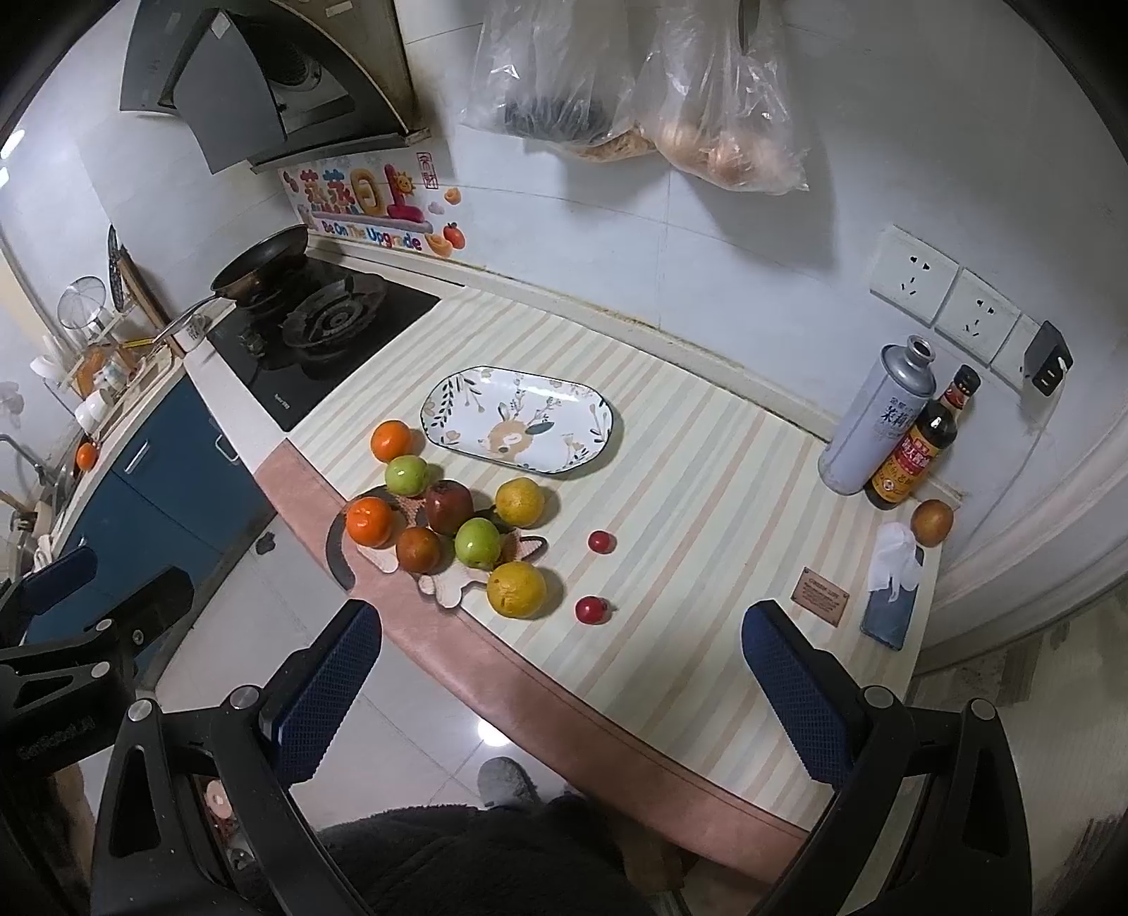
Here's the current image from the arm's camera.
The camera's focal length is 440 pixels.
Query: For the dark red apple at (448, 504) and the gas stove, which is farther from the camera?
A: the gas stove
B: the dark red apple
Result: A
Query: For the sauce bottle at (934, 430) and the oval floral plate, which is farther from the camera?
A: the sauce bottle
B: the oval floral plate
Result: B
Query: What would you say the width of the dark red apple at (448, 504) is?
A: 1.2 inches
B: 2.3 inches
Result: B
